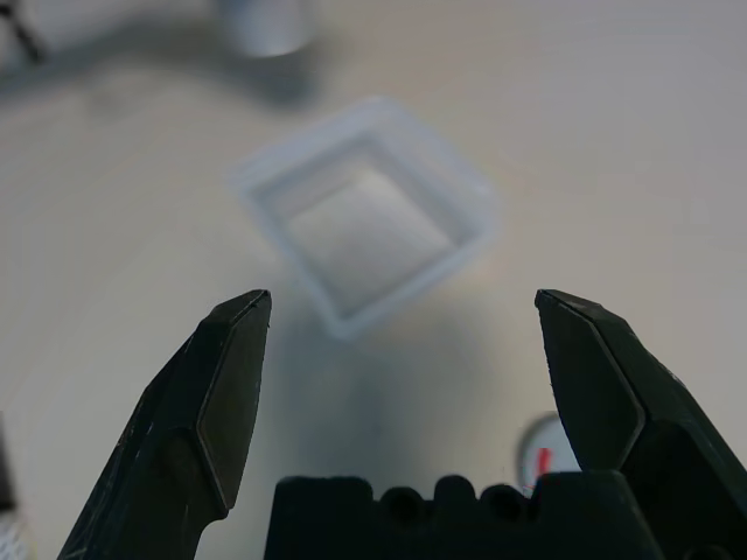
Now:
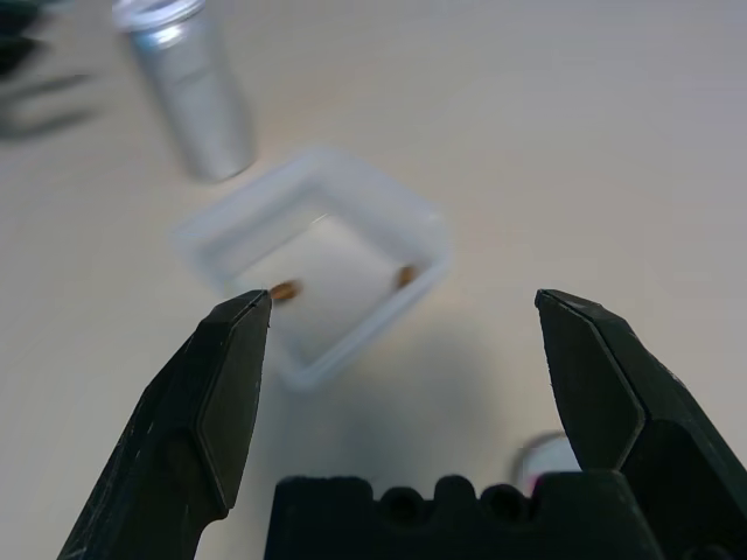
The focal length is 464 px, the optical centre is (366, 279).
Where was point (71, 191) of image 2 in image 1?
[131, 112]
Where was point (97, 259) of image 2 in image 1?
[154, 185]
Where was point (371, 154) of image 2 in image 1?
[430, 110]
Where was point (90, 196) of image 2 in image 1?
[149, 119]
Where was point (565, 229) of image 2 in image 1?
[615, 217]
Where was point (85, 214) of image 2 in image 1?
[144, 137]
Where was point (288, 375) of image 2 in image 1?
[328, 323]
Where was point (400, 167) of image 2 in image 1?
[458, 128]
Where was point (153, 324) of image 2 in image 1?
[205, 257]
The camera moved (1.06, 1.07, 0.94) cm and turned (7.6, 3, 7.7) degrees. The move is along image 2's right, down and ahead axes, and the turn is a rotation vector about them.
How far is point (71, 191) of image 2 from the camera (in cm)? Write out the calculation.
Same point in image 1: (131, 112)
Lens distortion: small
Without the rotation = (131, 112) rotated by (-7.6, -3, -7.7) degrees = (92, 209)
Shift in x = 92 - 71 = 21 px
Pixels from centre = 92 - 366 = -274 px
Depth = (focal length * move right - pixels from centre * move ahead) / shift = (464 * 1.06 - (-274) * 0.94) / 21 = (491.84 - (-257.56)) / 21 = 749.4 / 21 = 35.7 cm
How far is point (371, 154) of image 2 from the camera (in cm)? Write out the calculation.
Same point in image 1: (430, 110)
Lens distortion: small
Without the rotation = (430, 110) rotated by (-7.6, -3, -7.7) degrees = (385, 172)
Shift in y = 172 - 154 = 18 px
Pixels from centre = 172 - 279 = -107 px
Depth = (focal length * move down - pixels from centre * move ahead) / shift = (464 * 1.07 - (-107) * 0.94) / 18 = (496.48 - (-100.58)) / 18 = 597.06 / 18 = 33.2 cm
